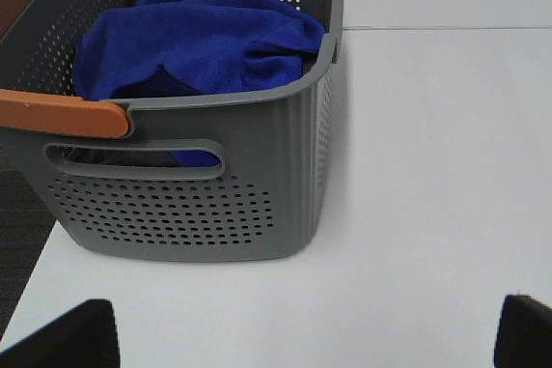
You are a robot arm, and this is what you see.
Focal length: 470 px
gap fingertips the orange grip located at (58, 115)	0.233 m
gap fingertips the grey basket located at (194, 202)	0.251 m
